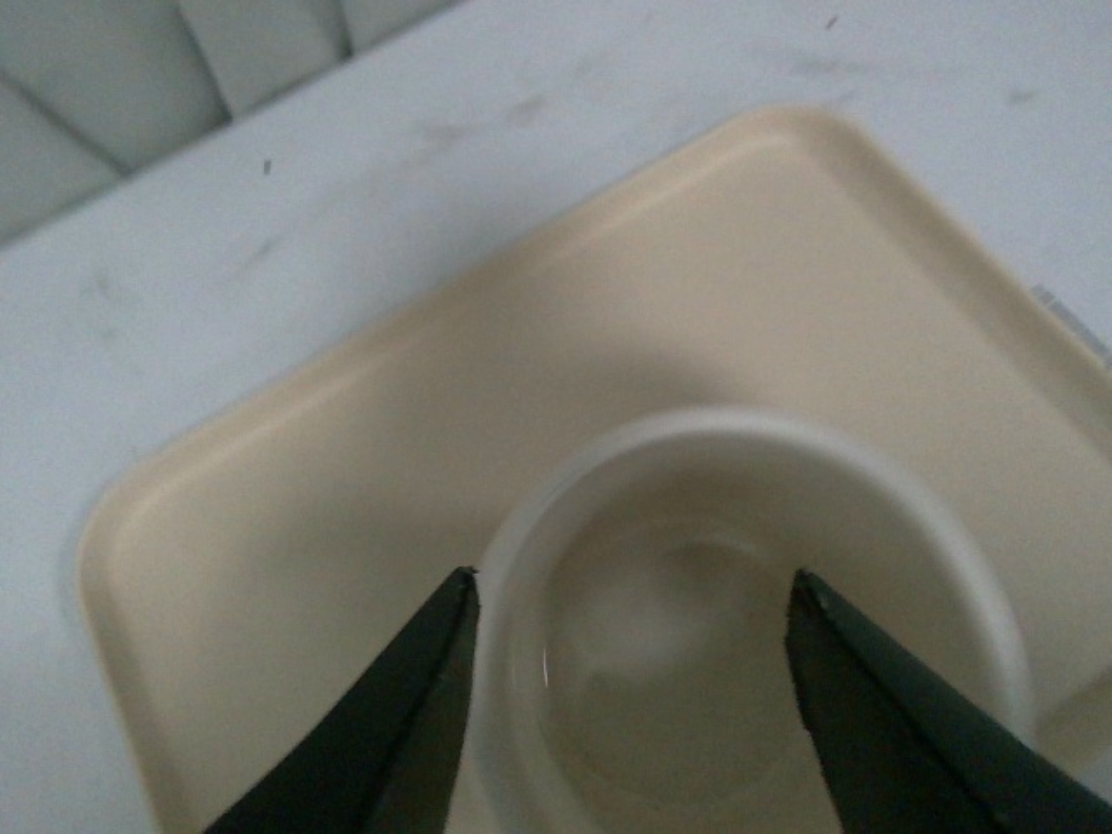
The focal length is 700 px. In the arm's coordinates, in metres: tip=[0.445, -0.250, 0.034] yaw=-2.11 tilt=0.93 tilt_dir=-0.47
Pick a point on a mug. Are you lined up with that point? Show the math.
Mug: pixel (697, 680)
Going straight down, the gripper lands at: (615, 645)
Offset right in the image ≈ 0.022 m
Offset up in the image ≈ -0.009 m
Image right, in the arm's axes = (cos(yaw), sin(yaw)) = (cos(-2.11), sin(-2.11)) = (-0.513, -0.858)
Image up, in the arm's axes = (-sin(yaw), cos(yaw)) = (0.858, -0.513)
Move = offset right · image right + offset up · image up = 0.022 · (-0.513, -0.858) + (-0.009) · (0.858, -0.513) = (-0.019, -0.014) m
New position = tip + move = (0.445, -0.250) + (-0.019, -0.014) = (0.426, -0.264) m
Distance to move = √((-0.019)² + (-0.014)²) = 0.024 m
Lined up (within 0.02 m)? 0.024 ≥ 0.02, so no
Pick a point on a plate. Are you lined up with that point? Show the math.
Plate: pixel (329, 454)
Going straight down, the gripper lands at: (615, 645)
Offset right in the image ≈ -0.093 m
Offset up in the image ≈ 0.060 m
Image right, in the arm's axes = (cos(yaw), sin(yaw)) = (cos(-2.11), sin(-2.11)) = (-0.513, -0.858)
Image up, in the arm's axes = (-sin(yaw), cos(yaw)) = (0.858, -0.513)
Move = offset right · image right + offset up · image up = -0.093 · (-0.513, -0.858) + 0.060 · (0.858, -0.513) = (0.099, 0.049) m
New position = tip + move = (0.445, -0.250) + (0.099, 0.049) = (0.544, -0.201) m
Distance to move = √(0.099² + 0.049²) = 0.110 m
Lined up (within 0.02 m)? 0.110 ≥ 0.02, so no
